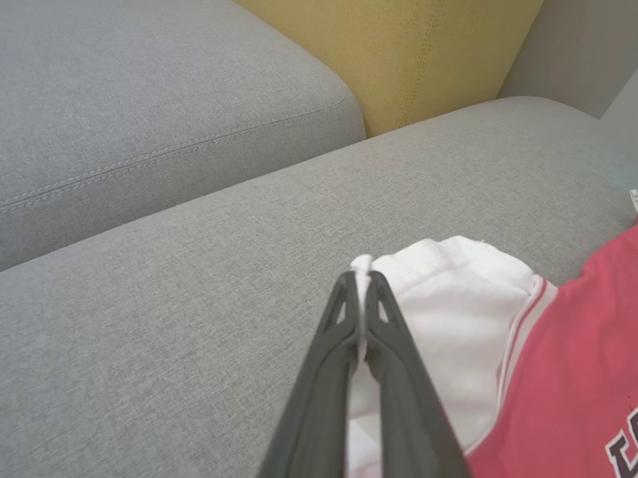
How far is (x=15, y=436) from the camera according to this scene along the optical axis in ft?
0.51

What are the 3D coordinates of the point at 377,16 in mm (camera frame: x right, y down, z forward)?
(84, -322, 470)

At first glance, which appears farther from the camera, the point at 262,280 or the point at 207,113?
the point at 207,113

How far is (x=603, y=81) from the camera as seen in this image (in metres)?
0.51

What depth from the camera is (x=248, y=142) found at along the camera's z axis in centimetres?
41.3

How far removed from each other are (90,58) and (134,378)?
1.368ft

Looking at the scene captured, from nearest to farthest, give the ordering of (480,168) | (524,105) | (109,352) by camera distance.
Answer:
(109,352), (480,168), (524,105)

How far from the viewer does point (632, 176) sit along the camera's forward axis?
34.0 centimetres

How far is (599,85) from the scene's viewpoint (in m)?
0.52

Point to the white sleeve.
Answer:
[446,292]

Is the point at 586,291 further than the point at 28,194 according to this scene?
No

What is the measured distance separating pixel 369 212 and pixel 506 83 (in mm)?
598

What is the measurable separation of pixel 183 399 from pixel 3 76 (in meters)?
0.44

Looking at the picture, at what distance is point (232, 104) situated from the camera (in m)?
0.41

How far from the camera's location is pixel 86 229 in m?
0.34

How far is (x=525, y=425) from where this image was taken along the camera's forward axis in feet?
0.49

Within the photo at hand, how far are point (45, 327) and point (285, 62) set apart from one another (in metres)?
0.45

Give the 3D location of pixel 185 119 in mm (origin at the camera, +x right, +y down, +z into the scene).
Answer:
(-147, -133, 387)
